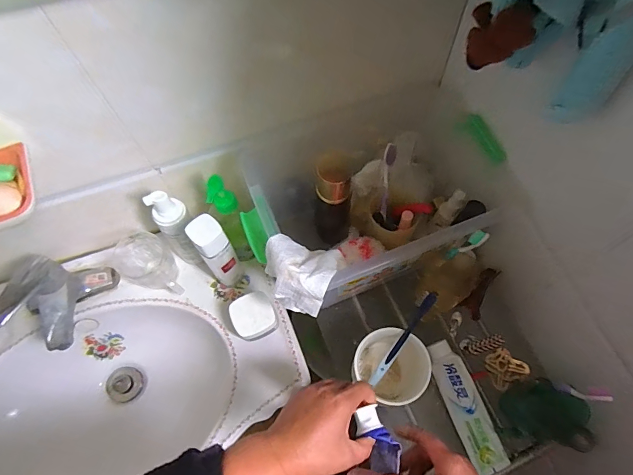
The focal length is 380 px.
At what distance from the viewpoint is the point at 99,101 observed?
0.439 m

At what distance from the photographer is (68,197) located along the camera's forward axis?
20.44 inches

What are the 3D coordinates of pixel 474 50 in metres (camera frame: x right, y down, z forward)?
(0.151, -0.176, 0.369)

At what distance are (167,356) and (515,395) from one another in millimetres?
572

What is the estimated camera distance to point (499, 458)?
0.494 m

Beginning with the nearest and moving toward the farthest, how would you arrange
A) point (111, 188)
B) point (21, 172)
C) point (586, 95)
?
point (586, 95), point (21, 172), point (111, 188)

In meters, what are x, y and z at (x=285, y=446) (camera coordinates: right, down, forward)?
(-0.027, 0.187, 0.327)

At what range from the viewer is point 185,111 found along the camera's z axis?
1.606 feet

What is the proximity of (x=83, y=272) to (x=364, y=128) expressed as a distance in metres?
0.500

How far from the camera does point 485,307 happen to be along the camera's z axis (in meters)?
0.613

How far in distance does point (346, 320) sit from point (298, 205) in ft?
0.690

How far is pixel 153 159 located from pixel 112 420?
0.448m

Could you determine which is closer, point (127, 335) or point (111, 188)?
point (111, 188)

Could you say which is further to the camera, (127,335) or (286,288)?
(127,335)

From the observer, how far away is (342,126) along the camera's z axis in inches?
22.88

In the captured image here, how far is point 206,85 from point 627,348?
585 mm

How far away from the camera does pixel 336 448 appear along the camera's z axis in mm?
336

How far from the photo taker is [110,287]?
0.629m

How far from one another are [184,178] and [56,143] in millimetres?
155

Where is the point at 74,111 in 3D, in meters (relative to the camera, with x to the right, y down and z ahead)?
(-0.255, -0.131, 0.437)

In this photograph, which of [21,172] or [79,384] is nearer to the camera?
[21,172]

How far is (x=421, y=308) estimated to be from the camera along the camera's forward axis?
1.565 ft

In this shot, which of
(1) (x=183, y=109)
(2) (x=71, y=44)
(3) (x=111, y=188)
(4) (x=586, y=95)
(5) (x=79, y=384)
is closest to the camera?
(4) (x=586, y=95)
